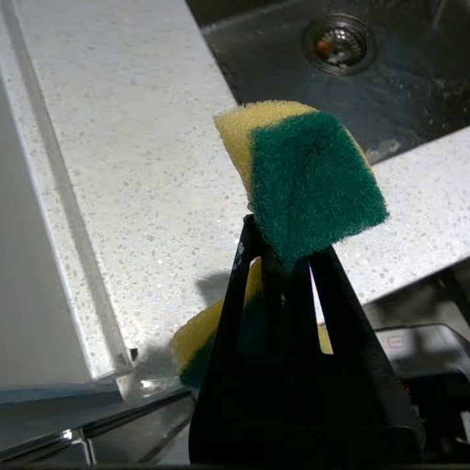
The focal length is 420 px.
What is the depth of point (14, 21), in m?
0.39
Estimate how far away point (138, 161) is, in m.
0.35
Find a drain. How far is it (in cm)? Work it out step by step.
Pixel: (339, 44)
Endpoints: (303, 44), (375, 44)
Size in pixels = 375 - 303 = 72 px
Real size ≈ 11.2 cm
Distance from the camera = focal length * real size / size in pixels = 420 * 11.2 / 72 = 65.3 cm
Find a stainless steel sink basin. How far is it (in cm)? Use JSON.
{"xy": [415, 67], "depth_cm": 64.8}
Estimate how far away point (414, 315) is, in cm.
111.6
